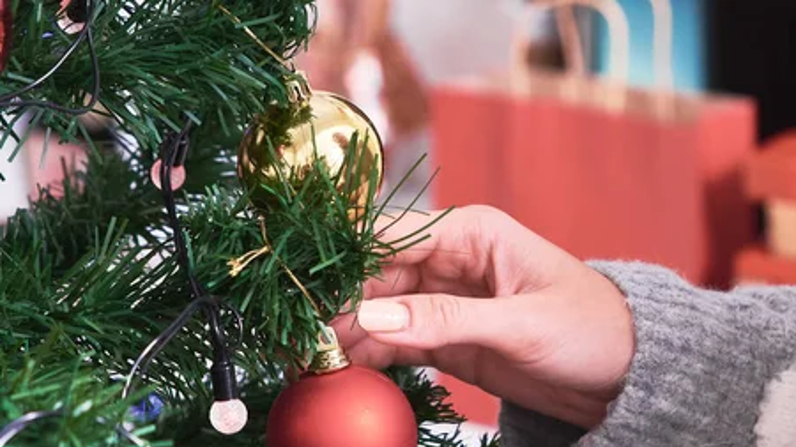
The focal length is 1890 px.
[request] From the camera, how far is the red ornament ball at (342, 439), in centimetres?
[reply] Around 72cm
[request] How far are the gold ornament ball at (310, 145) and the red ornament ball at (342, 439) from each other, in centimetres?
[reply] Around 11cm
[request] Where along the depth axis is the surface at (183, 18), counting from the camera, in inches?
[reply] Around 29in
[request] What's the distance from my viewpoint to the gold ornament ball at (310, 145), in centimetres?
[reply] Around 73cm
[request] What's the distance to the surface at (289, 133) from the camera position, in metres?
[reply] Around 0.73m
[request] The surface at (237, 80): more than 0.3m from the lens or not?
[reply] Yep
